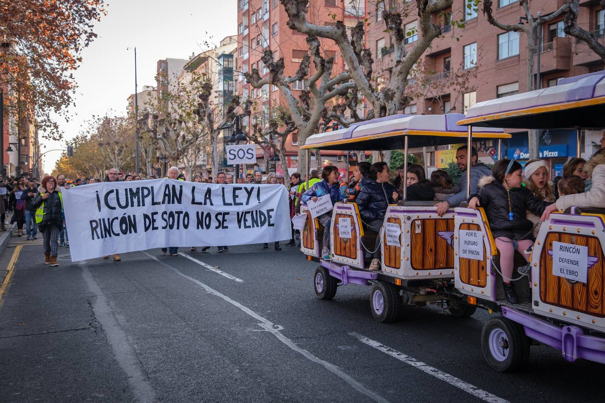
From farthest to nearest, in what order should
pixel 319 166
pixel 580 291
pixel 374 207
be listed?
pixel 319 166, pixel 374 207, pixel 580 291

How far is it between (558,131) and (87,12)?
2306cm

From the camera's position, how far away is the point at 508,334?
543 centimetres

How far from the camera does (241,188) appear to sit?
15594mm

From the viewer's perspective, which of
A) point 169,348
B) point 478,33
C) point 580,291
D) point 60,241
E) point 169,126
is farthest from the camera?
point 169,126

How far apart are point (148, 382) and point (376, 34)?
43.8m

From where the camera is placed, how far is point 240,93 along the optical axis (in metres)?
74.8

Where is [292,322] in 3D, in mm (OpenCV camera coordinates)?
(-120, 1474, 7629)

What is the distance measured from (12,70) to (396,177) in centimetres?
1890

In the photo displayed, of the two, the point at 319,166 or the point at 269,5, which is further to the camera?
the point at 269,5

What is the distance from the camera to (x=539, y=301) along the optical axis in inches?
200

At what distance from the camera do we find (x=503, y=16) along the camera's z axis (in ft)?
111

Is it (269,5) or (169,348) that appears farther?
(269,5)

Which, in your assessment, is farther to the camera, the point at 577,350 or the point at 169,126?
the point at 169,126

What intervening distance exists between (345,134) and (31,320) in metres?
4.88

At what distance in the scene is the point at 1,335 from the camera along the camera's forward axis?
23.4ft

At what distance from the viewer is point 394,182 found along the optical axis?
9375 millimetres

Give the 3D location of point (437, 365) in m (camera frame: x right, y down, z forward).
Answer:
(1.24, 1.51, 5.78)

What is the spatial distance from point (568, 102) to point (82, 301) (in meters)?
7.11

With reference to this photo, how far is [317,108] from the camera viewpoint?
23.6m

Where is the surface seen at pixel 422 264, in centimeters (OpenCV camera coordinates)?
(136, 71, 707)

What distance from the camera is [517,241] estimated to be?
582 centimetres

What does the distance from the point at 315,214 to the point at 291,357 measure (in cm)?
365
